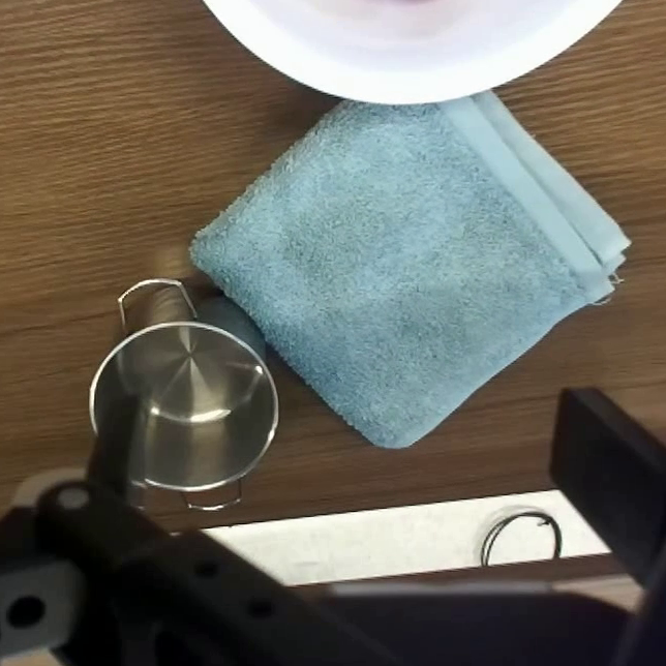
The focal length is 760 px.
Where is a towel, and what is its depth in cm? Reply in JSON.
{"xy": [416, 243], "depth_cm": 40.5}
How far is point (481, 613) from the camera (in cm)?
9.4
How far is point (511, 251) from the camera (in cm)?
40.3
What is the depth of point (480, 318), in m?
0.420
